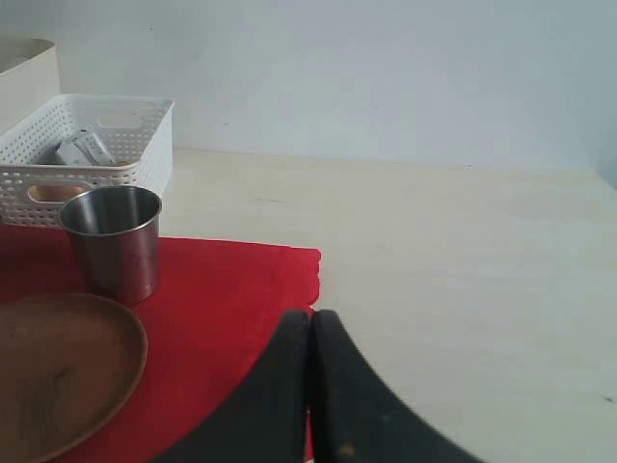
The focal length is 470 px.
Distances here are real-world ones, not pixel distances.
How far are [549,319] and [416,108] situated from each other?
336 millimetres

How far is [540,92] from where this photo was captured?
24.80 inches

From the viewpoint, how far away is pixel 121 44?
0.633 m

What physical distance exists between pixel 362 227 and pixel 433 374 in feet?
0.692

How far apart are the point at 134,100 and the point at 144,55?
7.1 centimetres

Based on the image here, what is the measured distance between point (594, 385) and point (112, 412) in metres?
0.343

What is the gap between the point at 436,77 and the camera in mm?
628

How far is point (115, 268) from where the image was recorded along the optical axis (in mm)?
369

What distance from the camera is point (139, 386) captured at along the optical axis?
326 millimetres

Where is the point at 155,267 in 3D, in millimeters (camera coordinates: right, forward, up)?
(-127, 402, -47)

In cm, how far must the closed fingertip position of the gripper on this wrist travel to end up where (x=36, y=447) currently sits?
25.1

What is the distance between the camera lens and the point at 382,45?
610 millimetres

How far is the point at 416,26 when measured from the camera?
59.5 centimetres

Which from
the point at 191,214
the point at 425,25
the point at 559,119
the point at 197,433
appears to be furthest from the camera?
the point at 559,119

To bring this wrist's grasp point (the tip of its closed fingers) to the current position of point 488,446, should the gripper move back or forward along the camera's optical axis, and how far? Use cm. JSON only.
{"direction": "forward", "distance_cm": 19.3}

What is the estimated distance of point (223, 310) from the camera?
395 millimetres

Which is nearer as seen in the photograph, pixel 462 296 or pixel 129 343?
pixel 129 343

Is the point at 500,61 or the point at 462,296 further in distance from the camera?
the point at 500,61

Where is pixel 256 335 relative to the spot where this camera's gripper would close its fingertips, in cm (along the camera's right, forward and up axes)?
(-4.1, 25.4, -6.3)

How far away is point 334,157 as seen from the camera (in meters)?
0.702

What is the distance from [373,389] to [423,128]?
0.625 m

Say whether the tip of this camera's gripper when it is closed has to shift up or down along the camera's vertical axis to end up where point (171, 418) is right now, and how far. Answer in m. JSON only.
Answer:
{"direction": "down", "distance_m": 0.098}

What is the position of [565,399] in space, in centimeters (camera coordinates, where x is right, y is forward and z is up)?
(18.8, 34.8, -13.6)

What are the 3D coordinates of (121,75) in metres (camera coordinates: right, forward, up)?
(-0.253, 0.656, 0.187)

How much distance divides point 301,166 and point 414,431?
0.614m

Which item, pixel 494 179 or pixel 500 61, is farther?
pixel 494 179

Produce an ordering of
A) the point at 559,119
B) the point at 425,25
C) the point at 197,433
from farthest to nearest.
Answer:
the point at 559,119
the point at 425,25
the point at 197,433
